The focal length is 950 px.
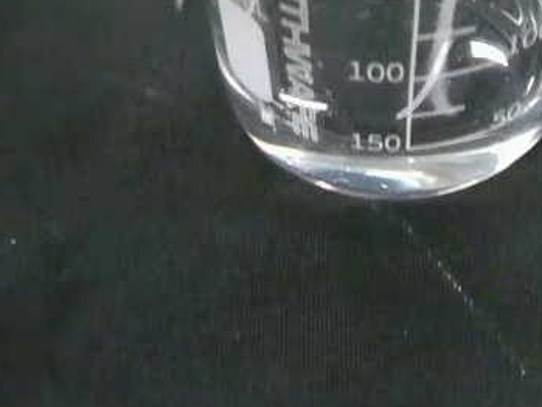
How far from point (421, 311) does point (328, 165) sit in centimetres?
2.8

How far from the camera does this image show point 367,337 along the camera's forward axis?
15.3 cm

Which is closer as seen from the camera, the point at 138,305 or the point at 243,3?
the point at 243,3

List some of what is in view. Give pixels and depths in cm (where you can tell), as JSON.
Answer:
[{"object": "beaker", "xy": [401, 30]}, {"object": "cloth", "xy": [159, 387], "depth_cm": 15.0}]

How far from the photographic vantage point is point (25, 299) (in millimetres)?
160

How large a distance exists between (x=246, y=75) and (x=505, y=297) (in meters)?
0.054

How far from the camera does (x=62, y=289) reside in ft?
0.527

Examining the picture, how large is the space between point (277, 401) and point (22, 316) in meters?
0.046

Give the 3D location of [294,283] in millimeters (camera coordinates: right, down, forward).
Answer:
(4, 13, 158)

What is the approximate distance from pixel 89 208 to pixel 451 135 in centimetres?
6.4

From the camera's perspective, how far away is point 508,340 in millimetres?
151

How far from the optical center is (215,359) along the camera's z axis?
0.152 meters

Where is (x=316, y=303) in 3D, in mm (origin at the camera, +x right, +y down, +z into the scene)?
(7, 16, 156)

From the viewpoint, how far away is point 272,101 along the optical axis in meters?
0.150

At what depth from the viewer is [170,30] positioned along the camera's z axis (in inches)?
7.50

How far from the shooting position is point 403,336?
152 millimetres

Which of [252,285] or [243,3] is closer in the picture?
[243,3]
